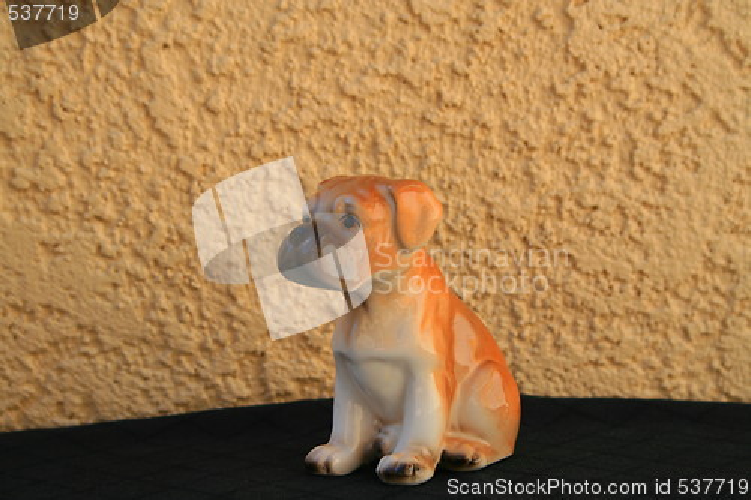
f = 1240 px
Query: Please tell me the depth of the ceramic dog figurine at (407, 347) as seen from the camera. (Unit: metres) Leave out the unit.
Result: 0.398
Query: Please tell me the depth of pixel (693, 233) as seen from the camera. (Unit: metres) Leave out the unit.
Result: 0.503
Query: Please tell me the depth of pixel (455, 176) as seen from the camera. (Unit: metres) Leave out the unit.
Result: 0.496
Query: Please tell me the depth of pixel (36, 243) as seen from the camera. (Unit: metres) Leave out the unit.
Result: 0.479
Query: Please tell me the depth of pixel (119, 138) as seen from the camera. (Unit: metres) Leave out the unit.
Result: 0.479
